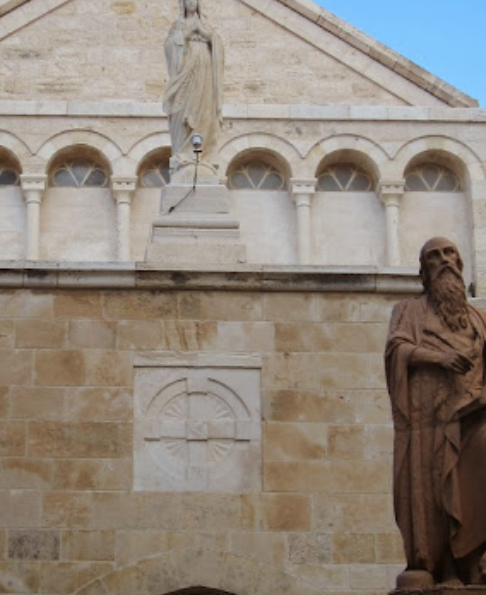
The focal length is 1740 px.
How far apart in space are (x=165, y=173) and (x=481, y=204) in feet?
15.7

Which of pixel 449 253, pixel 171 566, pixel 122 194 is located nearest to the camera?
pixel 449 253

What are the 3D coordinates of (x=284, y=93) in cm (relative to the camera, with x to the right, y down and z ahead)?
(65, -318, 2717)

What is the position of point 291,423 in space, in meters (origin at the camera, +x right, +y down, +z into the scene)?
(0.44, 1.14, 15.84)

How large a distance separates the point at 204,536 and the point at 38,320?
2.52 metres

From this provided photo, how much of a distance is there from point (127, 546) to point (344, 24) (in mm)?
14090

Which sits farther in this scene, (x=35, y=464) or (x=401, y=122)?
(x=401, y=122)

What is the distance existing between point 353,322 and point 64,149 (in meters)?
10.9

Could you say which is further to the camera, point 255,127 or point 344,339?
point 255,127

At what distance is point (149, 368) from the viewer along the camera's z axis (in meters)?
15.9

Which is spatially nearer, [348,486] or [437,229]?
[348,486]

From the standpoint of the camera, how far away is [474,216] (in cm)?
2621

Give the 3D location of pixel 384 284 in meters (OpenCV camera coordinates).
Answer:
(1.32, -0.12, 16.34)

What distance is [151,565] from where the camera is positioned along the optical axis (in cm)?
1522

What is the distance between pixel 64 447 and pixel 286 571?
2274 millimetres

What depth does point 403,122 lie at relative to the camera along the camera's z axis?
87.4 feet

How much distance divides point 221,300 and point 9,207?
10.5 m

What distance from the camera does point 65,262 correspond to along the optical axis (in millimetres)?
15988

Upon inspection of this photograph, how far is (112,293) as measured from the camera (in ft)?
52.9

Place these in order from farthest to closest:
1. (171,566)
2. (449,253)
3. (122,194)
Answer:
(122,194), (171,566), (449,253)

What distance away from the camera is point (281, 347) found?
52.8ft

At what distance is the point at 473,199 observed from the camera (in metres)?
26.3

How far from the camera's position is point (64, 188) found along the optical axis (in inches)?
1037
